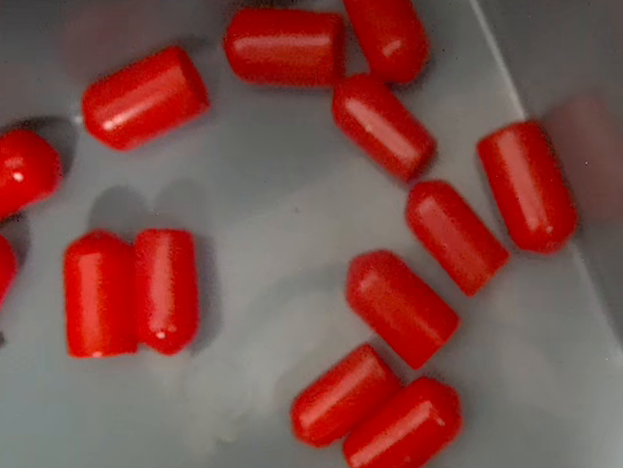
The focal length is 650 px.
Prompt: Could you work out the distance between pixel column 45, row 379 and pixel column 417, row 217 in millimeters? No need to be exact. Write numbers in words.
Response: Seventy-one millimetres

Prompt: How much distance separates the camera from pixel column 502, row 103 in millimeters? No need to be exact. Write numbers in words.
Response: One hundred eleven millimetres

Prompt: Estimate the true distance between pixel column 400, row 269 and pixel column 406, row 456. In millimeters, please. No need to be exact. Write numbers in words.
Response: Twenty-eight millimetres

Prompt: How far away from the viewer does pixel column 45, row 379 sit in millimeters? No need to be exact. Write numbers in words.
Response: One hundred twenty-three millimetres

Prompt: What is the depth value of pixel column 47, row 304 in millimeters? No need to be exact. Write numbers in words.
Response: One hundred twenty-four millimetres

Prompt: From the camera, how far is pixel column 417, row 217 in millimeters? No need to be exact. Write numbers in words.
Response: One hundred seven millimetres

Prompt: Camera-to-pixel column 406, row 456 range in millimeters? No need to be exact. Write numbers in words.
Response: One hundred two millimetres

